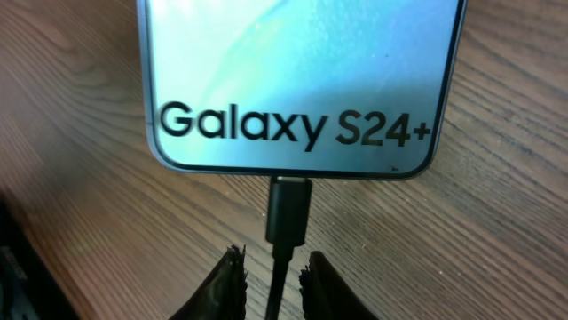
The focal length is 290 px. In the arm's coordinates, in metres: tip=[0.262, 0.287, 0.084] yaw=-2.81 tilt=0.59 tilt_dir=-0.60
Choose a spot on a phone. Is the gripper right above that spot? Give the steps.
Phone: pixel (296, 85)
Where the gripper would land: (336, 218)
Error right in the image ≈ 0.018 m, after correcting for the viewing angle (in raw pixels, the point is left of the landing spot)
Error up in the image ≈ 0.048 m
Image right, in the arm's axes = (cos(yaw), sin(yaw)) = (cos(-2.81), sin(-2.81)) = (-0.946, -0.326)
Image up, in the arm's axes = (-sin(yaw), cos(yaw)) = (0.326, -0.946)
Move = error right * image right + error up * image up = 0.018 * (-0.946, -0.326) + 0.048 * (0.326, -0.946) = (-0.001, -0.051) m
Goal = tip + move = (0.262, 0.287) + (-0.001, -0.051) = (0.261, 0.236) m
Distance to move = sqrt((-0.001)^2 + (-0.051)^2) = 0.051 m
Lined up (within 0.02 m)? 0.051 >= 0.02, so no
